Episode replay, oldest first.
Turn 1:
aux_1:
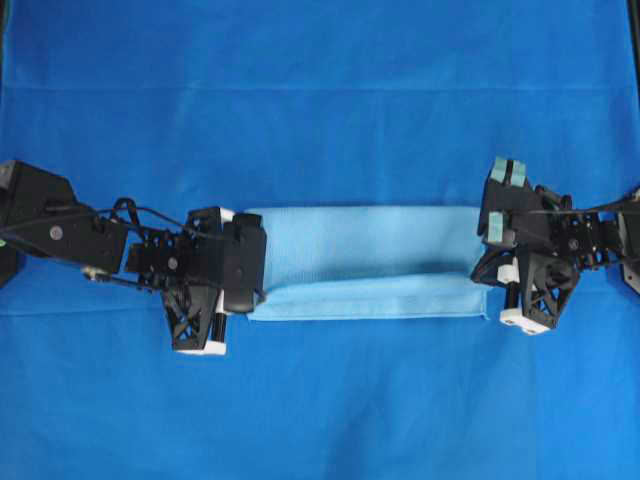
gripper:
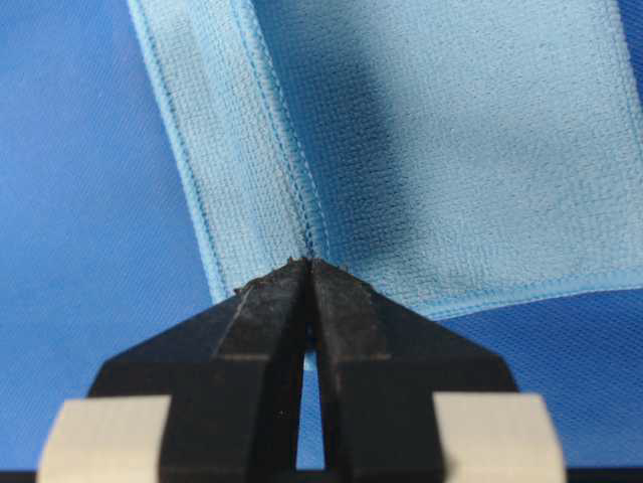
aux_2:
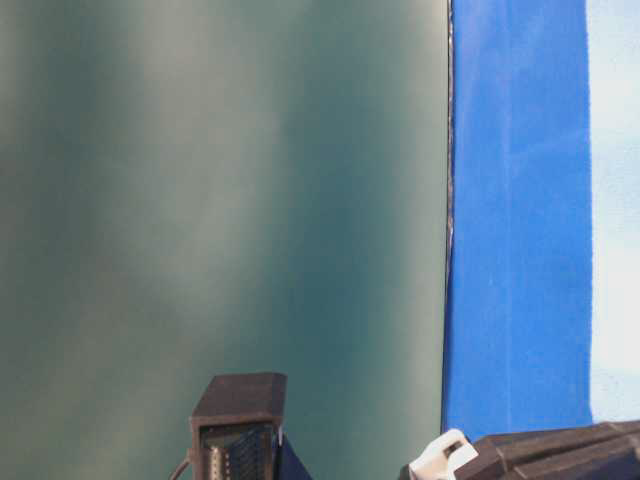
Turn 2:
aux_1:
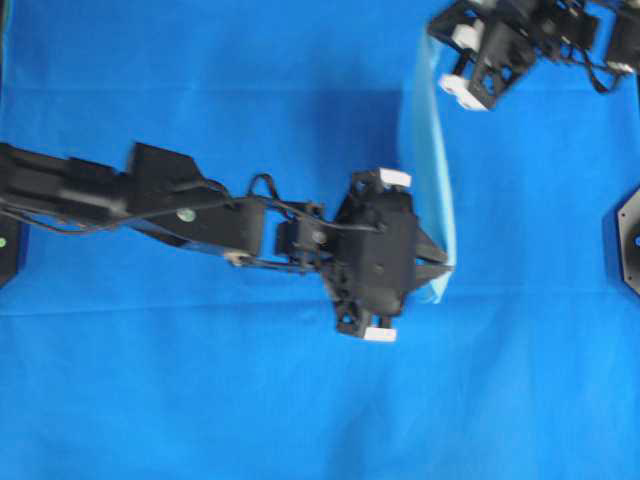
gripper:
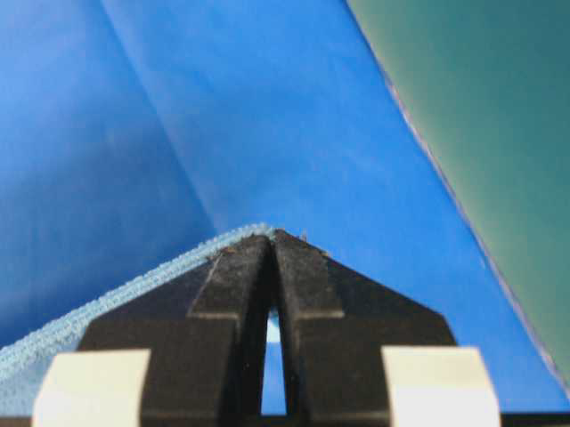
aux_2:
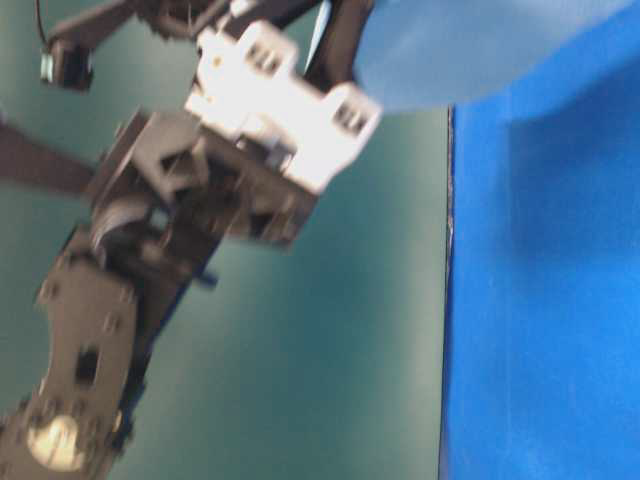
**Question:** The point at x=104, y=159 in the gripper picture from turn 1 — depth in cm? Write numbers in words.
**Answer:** Twenty centimetres

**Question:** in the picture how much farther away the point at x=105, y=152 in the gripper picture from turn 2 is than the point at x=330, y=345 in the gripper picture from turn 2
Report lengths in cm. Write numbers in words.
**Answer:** Twenty-five centimetres

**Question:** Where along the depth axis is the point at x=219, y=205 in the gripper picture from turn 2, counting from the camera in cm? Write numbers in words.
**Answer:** Thirty-four centimetres

